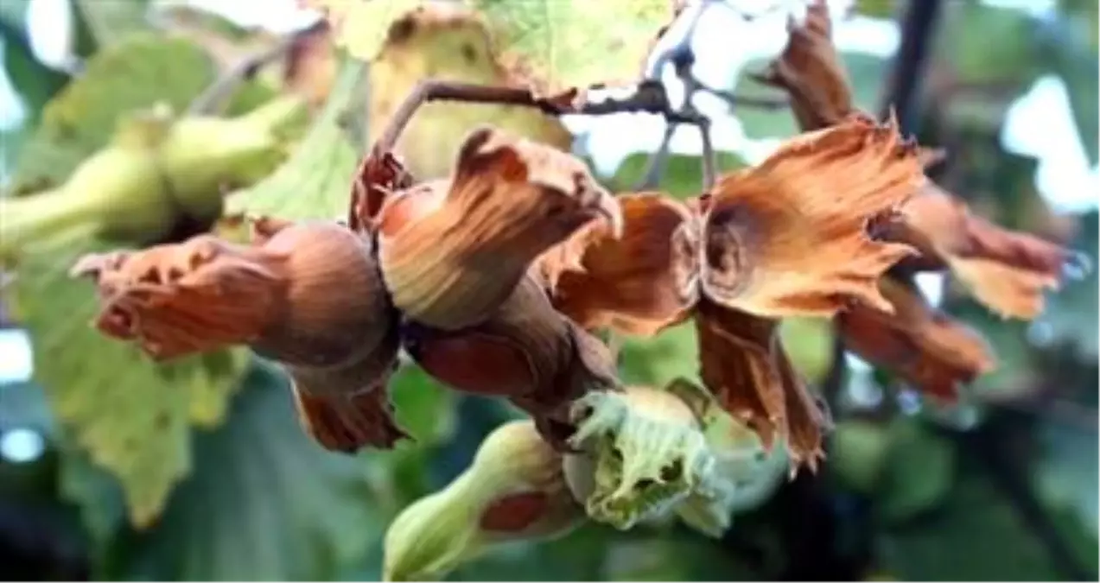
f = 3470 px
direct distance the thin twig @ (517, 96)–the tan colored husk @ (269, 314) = 66mm.
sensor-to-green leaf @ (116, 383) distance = 634mm.
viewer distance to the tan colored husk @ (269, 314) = 434mm.
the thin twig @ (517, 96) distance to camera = 484mm.
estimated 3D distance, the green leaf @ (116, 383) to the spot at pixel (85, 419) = 11mm.
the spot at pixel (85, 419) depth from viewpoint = 639mm.
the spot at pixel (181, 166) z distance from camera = 576mm.
